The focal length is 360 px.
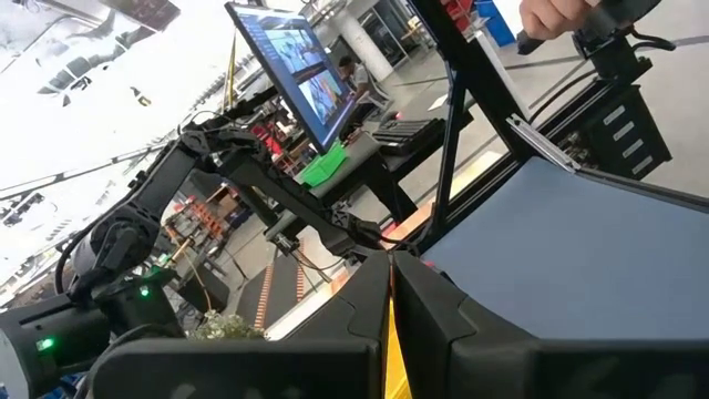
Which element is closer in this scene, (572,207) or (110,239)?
(110,239)

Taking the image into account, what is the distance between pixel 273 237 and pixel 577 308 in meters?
0.881

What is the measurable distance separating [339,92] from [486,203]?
0.802m

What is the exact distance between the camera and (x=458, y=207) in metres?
0.732

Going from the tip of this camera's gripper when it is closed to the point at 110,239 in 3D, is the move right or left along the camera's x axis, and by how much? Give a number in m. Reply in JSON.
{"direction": "left", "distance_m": 0.254}

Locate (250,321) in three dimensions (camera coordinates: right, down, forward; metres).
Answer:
(-0.946, 1.057, 3.174)

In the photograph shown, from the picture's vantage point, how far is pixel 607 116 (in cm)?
67.7

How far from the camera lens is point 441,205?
69.7cm

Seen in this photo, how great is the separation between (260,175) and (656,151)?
0.761m

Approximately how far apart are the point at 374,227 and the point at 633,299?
44.6 cm

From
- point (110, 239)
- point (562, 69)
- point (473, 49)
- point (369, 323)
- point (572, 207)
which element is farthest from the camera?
point (562, 69)

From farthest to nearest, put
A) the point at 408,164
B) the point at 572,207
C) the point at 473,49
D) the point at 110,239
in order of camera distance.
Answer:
1. the point at 408,164
2. the point at 473,49
3. the point at 572,207
4. the point at 110,239

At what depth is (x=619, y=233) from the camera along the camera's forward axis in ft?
1.447

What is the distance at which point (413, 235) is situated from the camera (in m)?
0.755

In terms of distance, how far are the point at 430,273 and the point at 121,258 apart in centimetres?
36.4

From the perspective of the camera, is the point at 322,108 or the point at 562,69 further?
the point at 562,69

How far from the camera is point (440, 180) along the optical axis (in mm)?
686

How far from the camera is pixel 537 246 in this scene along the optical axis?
0.515 meters

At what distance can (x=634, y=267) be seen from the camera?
39.5cm

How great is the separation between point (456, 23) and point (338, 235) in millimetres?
436

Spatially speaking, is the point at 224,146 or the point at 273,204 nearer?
the point at 224,146

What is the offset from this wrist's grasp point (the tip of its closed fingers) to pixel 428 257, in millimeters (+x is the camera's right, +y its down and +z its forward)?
(124, 85, 572)

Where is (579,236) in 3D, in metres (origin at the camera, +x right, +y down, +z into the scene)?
(0.299, 0.046, 0.479)

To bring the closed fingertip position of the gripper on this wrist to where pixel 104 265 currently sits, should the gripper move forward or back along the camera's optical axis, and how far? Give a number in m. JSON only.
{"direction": "forward", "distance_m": 0.226}

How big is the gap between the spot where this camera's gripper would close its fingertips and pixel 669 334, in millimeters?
365

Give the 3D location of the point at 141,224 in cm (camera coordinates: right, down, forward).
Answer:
(-23.1, 2.3, 38.1)

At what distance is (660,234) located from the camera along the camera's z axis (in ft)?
1.322
